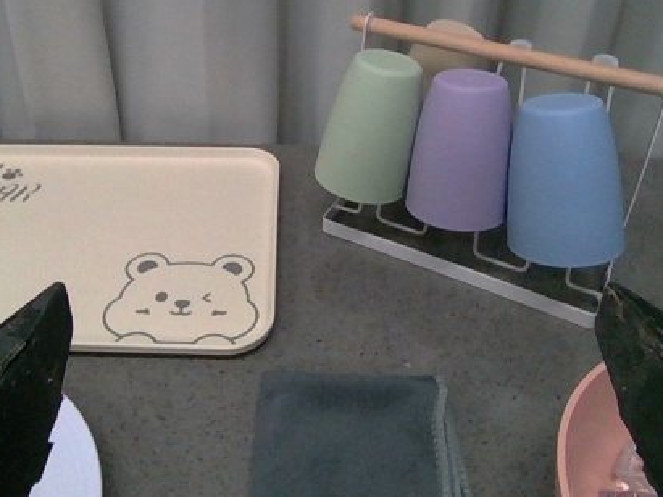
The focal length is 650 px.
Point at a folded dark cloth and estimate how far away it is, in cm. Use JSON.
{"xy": [349, 457], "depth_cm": 37.8}
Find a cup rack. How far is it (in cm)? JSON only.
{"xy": [462, 263], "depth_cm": 52.9}
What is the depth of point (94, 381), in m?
0.44
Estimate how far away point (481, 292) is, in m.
0.52
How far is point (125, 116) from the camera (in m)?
0.72
